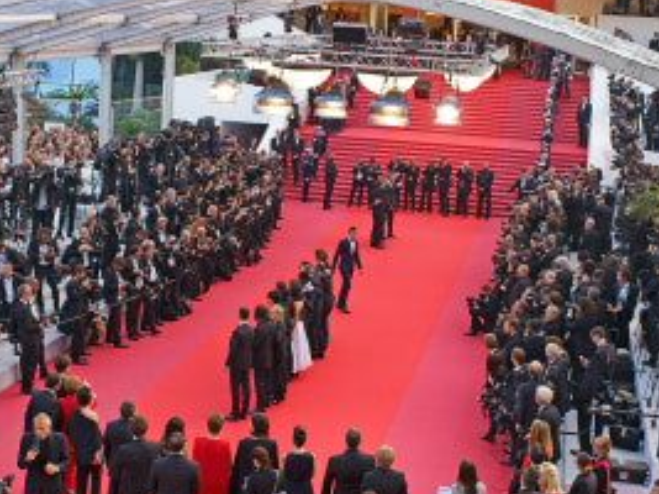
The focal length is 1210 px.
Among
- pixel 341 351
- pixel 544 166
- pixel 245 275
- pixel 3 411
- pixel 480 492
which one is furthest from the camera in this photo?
pixel 544 166

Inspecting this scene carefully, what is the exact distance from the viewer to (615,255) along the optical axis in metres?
17.3

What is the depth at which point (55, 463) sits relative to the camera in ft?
31.3

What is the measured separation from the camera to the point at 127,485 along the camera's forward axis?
373 inches

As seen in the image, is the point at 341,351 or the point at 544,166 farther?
the point at 544,166

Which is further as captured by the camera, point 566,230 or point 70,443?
point 566,230

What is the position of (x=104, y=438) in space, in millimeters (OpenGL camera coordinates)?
(-1864, -1586, -9988)

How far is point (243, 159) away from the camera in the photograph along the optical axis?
25.7m

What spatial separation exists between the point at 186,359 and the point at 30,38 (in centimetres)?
692

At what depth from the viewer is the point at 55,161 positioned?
24905 mm

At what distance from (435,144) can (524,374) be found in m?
18.6

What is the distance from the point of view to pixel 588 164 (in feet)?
92.1

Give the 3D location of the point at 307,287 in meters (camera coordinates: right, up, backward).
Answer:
(-0.30, -0.52, -15.79)

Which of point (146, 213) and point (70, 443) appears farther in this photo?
point (146, 213)

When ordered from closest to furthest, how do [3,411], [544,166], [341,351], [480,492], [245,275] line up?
[480,492], [3,411], [341,351], [245,275], [544,166]

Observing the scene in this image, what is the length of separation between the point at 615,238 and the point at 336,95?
6821mm

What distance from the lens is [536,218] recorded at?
20860 millimetres

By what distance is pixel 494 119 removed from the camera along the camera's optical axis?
3228 centimetres

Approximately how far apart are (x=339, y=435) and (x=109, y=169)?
40.2 feet

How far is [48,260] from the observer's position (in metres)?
16.2

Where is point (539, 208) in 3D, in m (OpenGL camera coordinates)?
(3.56, 0.67, -21.16)

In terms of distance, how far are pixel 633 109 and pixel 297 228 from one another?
35.3 feet

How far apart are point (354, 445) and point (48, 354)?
668 centimetres
